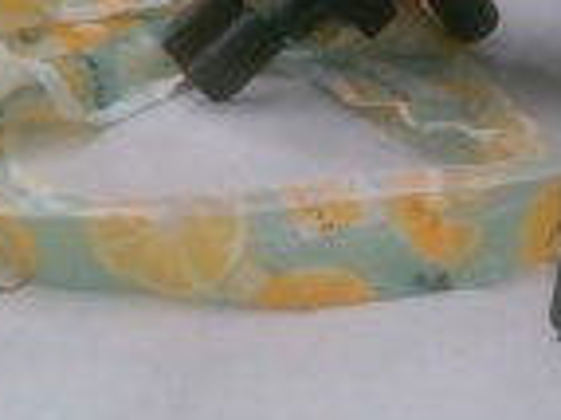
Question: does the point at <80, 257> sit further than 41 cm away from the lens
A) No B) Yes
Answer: A

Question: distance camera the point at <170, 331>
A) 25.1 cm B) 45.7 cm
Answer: A

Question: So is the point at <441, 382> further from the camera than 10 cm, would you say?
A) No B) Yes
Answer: B

